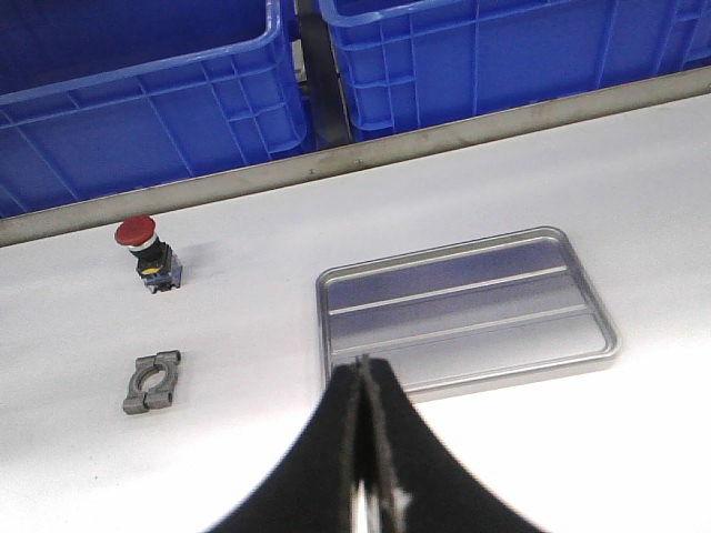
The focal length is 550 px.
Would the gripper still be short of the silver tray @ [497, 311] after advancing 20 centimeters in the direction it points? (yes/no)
yes
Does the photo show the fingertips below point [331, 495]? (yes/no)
No.
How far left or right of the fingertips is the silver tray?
11.6 centimeters right.
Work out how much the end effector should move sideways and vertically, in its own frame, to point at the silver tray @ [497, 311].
11.6 centimeters right; 13.6 centimeters down.
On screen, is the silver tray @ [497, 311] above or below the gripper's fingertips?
Above.
